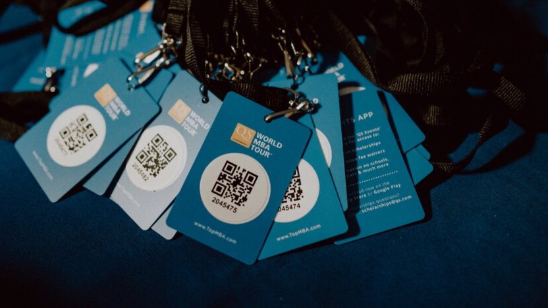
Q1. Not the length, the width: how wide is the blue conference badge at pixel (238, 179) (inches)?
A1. 2 in

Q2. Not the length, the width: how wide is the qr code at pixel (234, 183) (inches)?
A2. 1 in

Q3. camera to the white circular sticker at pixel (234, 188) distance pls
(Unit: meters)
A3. 0.40 m

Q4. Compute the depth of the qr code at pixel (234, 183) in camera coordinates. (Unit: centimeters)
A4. 40 cm

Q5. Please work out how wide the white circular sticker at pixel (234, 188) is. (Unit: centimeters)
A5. 4 cm

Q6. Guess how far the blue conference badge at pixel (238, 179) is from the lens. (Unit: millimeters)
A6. 398 mm

